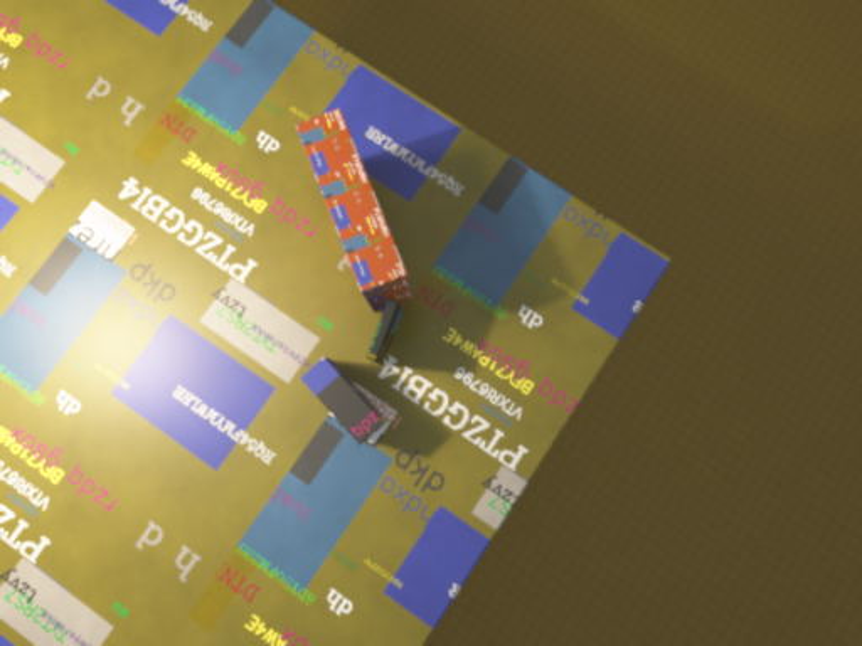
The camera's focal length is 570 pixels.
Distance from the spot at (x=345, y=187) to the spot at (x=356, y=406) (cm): 19 cm
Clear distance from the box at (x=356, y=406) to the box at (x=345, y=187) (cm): 6 cm
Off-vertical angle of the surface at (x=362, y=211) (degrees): 90 degrees
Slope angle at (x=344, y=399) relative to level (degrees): 1 degree
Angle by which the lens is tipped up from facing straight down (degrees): 8 degrees
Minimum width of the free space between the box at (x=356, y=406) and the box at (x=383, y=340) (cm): 3 cm
